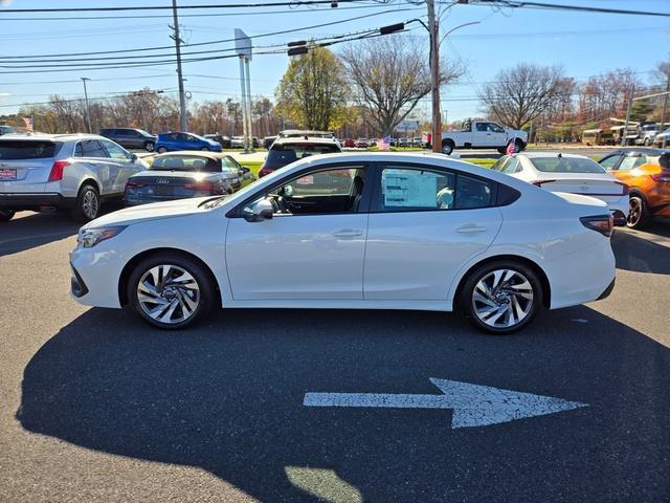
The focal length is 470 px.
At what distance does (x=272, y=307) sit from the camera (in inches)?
164

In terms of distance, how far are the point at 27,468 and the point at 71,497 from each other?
0.39 metres

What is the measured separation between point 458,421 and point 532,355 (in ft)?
4.09

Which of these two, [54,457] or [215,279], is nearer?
[54,457]

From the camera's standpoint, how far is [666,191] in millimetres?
8414

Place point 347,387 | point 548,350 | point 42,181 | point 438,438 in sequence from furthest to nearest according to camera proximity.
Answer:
1. point 42,181
2. point 548,350
3. point 347,387
4. point 438,438

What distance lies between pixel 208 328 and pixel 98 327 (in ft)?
3.35

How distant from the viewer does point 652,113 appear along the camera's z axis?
7975 centimetres

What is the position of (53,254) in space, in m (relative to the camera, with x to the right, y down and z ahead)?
(-4.27, 0.04, 7.07)

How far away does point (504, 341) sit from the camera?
4043 millimetres

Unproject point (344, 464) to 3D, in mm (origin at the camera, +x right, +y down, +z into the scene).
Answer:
(53, 1141, 2492)

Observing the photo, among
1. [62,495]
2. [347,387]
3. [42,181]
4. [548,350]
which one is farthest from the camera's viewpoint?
[42,181]

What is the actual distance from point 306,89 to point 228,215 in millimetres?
46924

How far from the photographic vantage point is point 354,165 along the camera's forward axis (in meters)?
4.19

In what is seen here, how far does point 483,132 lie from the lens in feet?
99.9

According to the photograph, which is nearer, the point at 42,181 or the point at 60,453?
the point at 60,453

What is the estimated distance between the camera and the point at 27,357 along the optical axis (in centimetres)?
368

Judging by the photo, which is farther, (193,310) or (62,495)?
(193,310)

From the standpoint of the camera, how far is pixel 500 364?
11.9ft

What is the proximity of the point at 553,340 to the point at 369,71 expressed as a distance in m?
46.3

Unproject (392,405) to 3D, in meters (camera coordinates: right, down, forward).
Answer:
(0.37, 1.01, 3.05)

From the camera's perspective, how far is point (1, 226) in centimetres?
926

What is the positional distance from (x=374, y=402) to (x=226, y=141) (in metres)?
51.4
